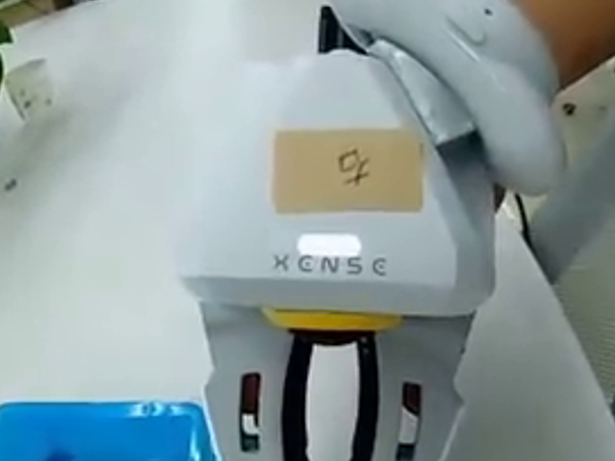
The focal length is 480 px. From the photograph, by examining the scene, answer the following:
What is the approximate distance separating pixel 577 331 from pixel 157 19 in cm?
99.2

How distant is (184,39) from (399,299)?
81.9 cm

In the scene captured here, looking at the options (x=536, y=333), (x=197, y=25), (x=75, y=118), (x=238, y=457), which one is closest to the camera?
(x=238, y=457)

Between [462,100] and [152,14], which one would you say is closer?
[462,100]

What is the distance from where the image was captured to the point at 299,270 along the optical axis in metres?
0.084

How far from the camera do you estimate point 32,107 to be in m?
0.569

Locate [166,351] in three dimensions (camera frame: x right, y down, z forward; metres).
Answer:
(-0.090, 0.074, 0.285)

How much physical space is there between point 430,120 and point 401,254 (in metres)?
0.028

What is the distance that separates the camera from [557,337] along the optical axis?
27.2cm

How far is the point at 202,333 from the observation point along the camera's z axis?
0.964 feet

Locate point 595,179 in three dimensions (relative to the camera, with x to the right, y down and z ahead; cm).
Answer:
(20.3, -4.4, 29.5)

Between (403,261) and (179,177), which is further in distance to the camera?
(179,177)

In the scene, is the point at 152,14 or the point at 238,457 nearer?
the point at 238,457

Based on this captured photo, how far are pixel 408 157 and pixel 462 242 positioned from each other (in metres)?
0.019

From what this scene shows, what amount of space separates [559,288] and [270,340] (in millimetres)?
278

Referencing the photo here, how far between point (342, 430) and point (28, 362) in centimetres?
22.0

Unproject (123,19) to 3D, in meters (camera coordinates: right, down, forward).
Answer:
(-0.432, -0.521, 1.006)

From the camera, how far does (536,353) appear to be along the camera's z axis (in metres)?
0.265

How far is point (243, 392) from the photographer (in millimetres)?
147

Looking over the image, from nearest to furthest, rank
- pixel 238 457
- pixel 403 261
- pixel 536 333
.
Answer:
1. pixel 403 261
2. pixel 238 457
3. pixel 536 333

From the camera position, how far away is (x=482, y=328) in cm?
28.2

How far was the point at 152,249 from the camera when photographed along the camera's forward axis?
0.359 metres

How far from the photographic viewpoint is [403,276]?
0.082 metres
